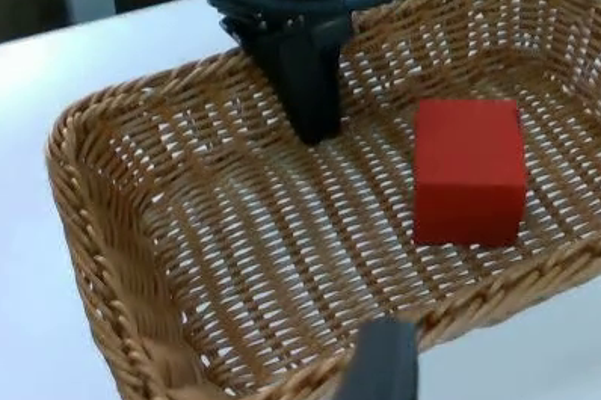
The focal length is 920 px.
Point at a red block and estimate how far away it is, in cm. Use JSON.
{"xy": [470, 162], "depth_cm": 41.8}
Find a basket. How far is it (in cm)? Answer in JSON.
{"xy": [236, 249], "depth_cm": 46.2}
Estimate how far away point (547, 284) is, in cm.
37.3
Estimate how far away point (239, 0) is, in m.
0.419
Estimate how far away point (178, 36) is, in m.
0.899
